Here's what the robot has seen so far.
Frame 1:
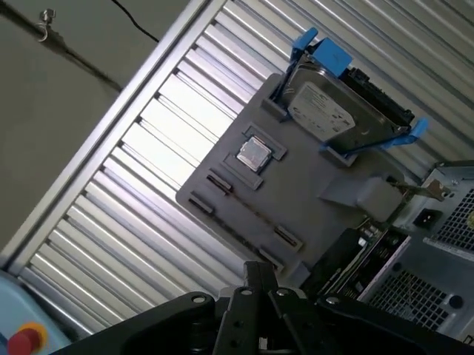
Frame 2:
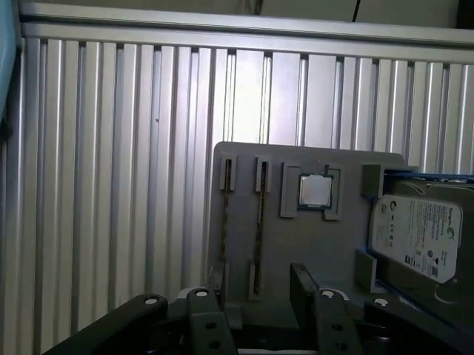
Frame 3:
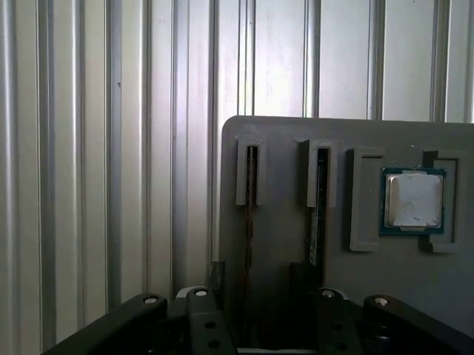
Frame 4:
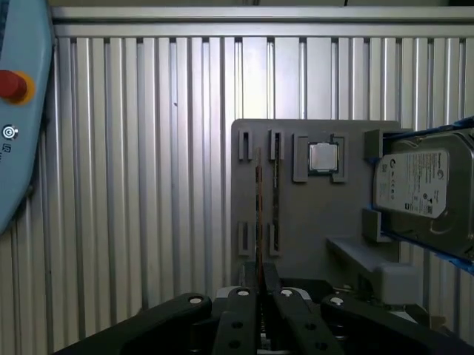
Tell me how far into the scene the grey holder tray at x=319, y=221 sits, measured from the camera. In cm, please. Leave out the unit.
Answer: 35.0
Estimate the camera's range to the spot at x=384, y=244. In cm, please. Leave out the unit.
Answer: 35.3
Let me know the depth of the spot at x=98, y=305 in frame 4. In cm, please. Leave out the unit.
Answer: 35.9
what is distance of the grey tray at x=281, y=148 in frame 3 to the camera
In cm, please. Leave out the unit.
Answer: 16.5
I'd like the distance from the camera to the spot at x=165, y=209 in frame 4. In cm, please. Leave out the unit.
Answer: 35.5
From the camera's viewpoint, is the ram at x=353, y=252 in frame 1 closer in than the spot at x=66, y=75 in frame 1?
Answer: Yep.
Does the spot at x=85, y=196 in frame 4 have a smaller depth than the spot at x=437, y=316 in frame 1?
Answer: Nope.
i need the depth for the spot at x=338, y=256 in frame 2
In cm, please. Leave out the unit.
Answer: 31.4
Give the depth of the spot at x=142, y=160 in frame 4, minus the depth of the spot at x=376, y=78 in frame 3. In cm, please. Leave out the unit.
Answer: 17.8
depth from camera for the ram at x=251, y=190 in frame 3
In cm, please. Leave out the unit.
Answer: 15.2
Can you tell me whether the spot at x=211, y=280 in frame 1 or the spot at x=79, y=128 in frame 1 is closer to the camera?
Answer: spot at x=211, y=280 in frame 1
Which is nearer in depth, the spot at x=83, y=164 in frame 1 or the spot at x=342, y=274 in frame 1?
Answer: spot at x=342, y=274 in frame 1
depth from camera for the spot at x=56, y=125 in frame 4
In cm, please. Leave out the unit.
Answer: 34.8
